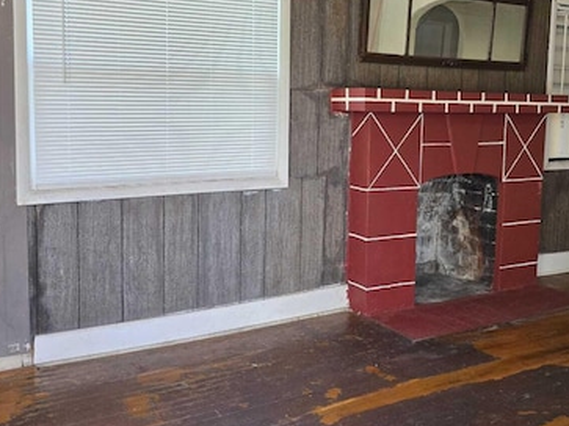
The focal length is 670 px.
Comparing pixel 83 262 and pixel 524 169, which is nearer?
pixel 83 262

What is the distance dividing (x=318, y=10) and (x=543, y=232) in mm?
2575

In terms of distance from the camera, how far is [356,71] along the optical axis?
4253 mm

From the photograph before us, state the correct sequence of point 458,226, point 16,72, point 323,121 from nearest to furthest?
point 16,72
point 323,121
point 458,226

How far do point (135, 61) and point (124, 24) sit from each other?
199 mm

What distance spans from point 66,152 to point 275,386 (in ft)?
5.17

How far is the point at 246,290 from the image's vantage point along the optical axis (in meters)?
4.10

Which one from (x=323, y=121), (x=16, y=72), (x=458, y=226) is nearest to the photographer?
(x=16, y=72)

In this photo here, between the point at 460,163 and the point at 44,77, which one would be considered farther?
the point at 460,163

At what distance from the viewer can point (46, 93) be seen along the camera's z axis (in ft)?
11.2

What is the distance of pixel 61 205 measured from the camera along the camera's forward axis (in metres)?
3.55

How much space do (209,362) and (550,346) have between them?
191cm

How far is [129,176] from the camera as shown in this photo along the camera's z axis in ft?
12.1

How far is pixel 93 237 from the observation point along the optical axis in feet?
12.0

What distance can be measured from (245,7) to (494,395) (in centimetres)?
249

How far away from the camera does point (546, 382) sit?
10.7 ft

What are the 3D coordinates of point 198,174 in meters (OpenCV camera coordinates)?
(-0.49, -0.22, 3.89)

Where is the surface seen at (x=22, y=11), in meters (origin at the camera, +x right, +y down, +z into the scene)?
(-1.25, -0.97, 3.31)

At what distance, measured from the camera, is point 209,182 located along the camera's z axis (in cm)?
390

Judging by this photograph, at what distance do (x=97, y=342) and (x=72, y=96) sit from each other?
1303 millimetres

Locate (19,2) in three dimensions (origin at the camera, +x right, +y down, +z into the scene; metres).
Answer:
(-1.26, -1.01, 3.30)

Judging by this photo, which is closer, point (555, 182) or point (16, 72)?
point (16, 72)

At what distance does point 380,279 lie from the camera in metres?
4.29
